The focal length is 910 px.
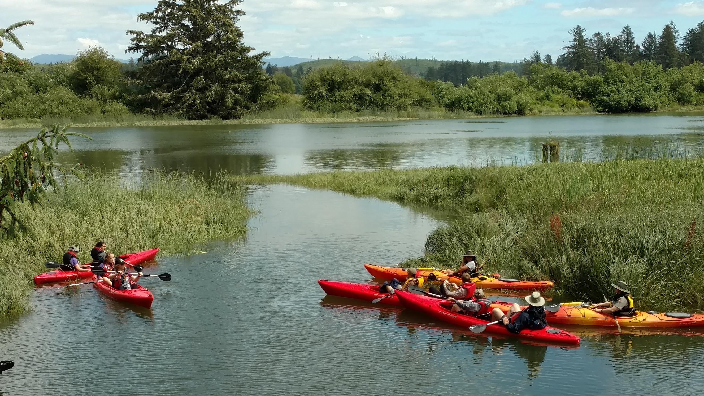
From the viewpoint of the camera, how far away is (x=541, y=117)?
72982 millimetres

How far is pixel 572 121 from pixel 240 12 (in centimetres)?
2395

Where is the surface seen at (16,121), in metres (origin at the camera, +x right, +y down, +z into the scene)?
(-20.68, -4.66, 55.87)

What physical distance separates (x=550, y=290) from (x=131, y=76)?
52653 mm

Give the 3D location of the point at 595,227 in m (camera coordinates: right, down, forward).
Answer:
(4.14, 0.52, 15.56)

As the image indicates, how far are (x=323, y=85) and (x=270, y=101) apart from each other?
6.31 meters

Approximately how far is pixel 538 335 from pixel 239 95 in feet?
170

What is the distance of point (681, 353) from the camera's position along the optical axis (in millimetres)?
11863

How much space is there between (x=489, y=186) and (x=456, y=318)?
9.63 meters

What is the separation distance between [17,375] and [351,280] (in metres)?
6.65

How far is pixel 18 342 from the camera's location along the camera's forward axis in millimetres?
12314

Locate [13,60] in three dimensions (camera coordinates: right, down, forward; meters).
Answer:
(-2.07, -0.84, 5.57)

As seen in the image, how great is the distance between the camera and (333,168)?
111ft

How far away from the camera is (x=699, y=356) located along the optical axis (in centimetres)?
1171

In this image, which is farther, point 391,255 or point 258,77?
point 258,77

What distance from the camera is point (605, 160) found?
85.6 ft

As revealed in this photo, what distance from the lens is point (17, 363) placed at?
11319 millimetres

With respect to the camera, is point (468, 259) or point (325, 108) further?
point (325, 108)

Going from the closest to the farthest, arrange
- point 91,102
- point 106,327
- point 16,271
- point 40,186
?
1. point 40,186
2. point 106,327
3. point 16,271
4. point 91,102

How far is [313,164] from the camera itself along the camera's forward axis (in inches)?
1397

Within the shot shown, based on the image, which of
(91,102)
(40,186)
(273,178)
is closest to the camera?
(40,186)

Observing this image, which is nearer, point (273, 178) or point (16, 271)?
point (16, 271)

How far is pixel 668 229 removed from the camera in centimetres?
1507
